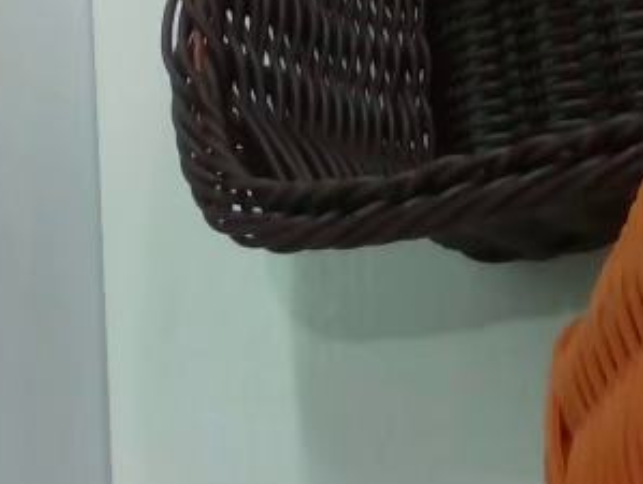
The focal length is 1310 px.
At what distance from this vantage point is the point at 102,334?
48.0 cm

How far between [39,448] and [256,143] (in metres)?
0.15

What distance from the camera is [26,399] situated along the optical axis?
0.44 metres

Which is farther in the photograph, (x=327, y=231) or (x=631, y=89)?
(x=631, y=89)

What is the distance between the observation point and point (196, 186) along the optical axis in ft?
1.08

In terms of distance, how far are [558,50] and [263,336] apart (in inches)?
5.37

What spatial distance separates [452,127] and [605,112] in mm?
50

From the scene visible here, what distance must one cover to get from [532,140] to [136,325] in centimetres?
22.6

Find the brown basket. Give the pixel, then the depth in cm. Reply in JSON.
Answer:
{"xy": [370, 16], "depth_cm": 40.2}

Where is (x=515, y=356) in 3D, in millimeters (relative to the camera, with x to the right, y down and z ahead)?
(58, 34, 388)

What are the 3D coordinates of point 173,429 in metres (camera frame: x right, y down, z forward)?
(-0.052, 0.065, 0.455)

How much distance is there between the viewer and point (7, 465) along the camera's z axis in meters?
0.42

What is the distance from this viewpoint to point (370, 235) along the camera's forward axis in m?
0.31

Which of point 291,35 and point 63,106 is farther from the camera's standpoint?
point 63,106

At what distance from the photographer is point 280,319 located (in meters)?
0.44

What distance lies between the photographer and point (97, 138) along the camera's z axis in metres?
0.51

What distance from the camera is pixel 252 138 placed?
33.8cm

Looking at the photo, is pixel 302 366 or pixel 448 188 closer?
pixel 448 188
